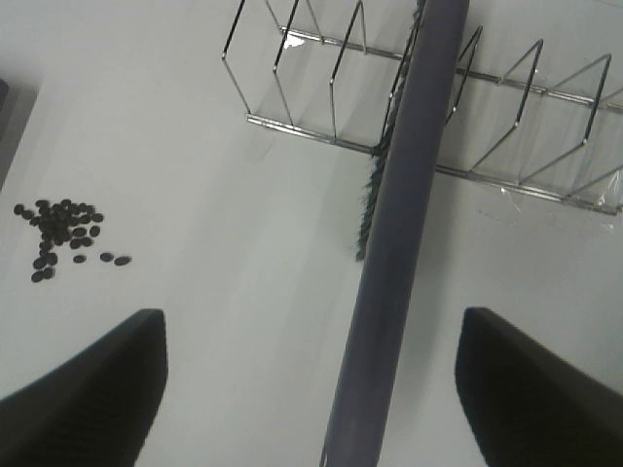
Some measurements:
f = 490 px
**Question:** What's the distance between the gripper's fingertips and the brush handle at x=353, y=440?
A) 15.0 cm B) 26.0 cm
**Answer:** A) 15.0 cm

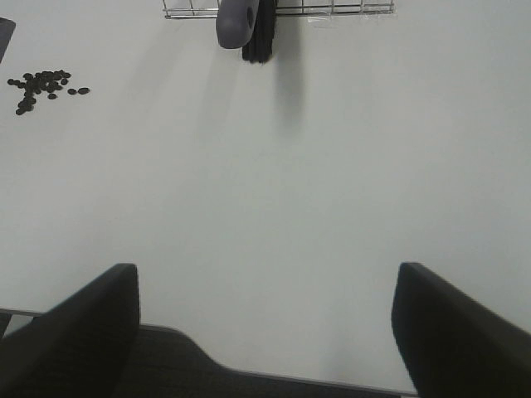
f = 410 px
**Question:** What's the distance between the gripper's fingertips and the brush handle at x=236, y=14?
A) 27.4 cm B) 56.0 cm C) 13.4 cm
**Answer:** A) 27.4 cm

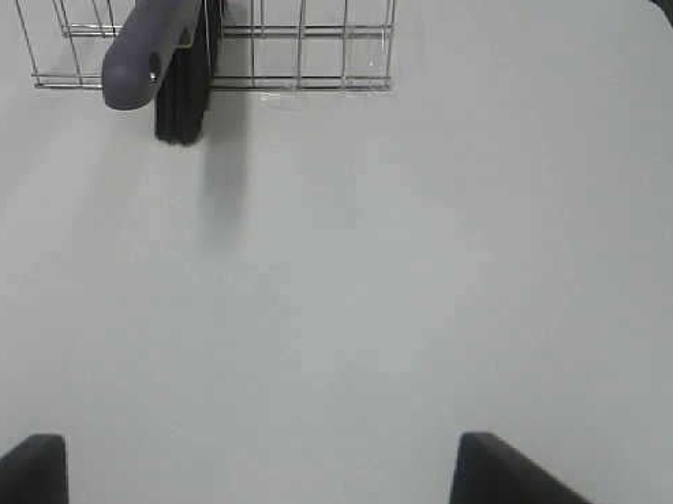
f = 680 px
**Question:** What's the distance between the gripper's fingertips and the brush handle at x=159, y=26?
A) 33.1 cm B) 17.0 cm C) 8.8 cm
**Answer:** A) 33.1 cm

